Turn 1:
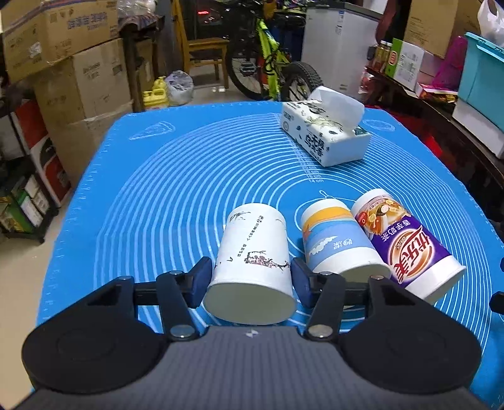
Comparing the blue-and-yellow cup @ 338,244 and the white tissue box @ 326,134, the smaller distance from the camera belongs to the blue-and-yellow cup.
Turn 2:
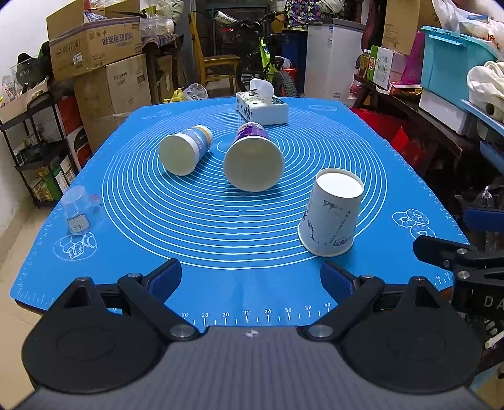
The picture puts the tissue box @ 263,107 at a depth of 486 mm.
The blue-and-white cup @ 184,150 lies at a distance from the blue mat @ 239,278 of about 209 mm.
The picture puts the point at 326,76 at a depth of 1413 mm.
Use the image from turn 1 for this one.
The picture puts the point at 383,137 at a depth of 426 mm.
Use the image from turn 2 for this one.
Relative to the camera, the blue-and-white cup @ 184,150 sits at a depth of 338 mm.
